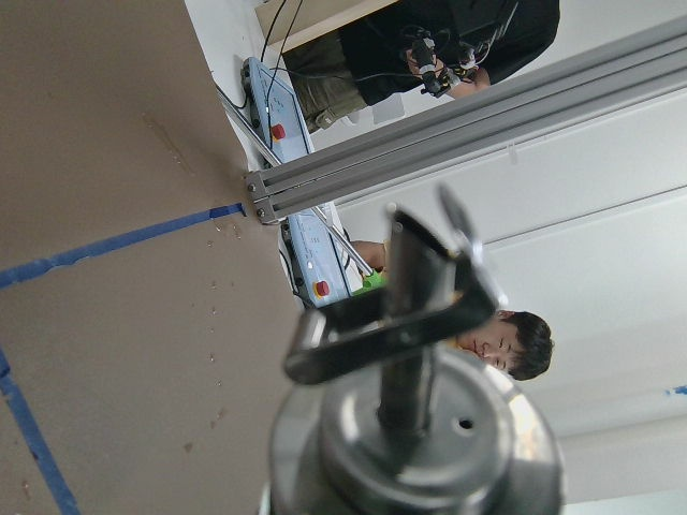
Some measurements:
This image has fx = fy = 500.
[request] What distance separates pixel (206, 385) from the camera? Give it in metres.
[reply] Approximately 0.44 metres.
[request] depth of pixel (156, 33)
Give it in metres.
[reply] Approximately 0.53 metres.
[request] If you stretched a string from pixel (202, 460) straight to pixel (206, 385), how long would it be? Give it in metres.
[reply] Approximately 0.06 metres.
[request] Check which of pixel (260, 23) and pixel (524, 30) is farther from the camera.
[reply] Pixel (524, 30).
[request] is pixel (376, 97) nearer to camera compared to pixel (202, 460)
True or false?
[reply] False.
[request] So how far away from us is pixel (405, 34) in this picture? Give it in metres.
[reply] Approximately 1.41 metres.
